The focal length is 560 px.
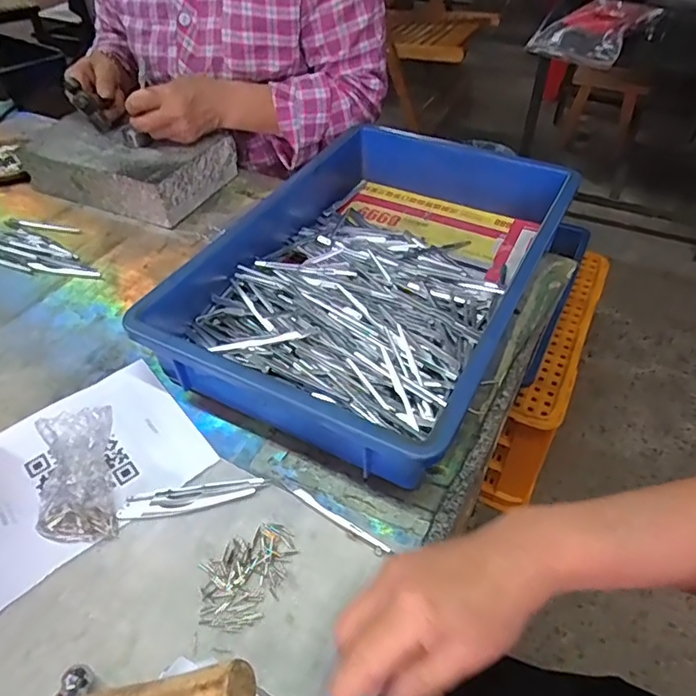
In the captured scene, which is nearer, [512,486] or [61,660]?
[61,660]

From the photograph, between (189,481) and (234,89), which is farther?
(234,89)

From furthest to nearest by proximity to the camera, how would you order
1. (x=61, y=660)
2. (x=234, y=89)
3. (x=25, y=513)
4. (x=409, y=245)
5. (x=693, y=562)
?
(x=234, y=89) → (x=409, y=245) → (x=25, y=513) → (x=61, y=660) → (x=693, y=562)

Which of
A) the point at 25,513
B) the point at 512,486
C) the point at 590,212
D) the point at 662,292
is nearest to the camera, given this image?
the point at 25,513

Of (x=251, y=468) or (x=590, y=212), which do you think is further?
(x=590, y=212)

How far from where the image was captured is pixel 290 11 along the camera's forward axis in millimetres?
673

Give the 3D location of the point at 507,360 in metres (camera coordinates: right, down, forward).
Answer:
(0.152, 0.012, 0.529)

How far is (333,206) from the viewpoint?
687 mm

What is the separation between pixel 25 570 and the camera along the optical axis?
0.39m

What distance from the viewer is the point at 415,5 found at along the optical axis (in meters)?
2.04

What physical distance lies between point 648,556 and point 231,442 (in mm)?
310

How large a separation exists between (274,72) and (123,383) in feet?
1.53

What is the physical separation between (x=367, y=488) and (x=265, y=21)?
571 mm

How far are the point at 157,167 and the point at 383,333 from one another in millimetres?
365

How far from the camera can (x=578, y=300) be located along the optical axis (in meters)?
1.00

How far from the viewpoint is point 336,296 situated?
53.7 cm

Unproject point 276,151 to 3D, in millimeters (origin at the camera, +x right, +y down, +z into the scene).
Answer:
(-102, -280, 793)

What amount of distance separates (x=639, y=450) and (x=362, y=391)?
827 millimetres

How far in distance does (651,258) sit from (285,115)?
122.3 centimetres

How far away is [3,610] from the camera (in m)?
0.37

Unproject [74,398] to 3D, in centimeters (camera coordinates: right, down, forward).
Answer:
(-23.9, 4.4, 48.5)

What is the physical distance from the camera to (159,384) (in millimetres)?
501

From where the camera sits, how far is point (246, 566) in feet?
1.29
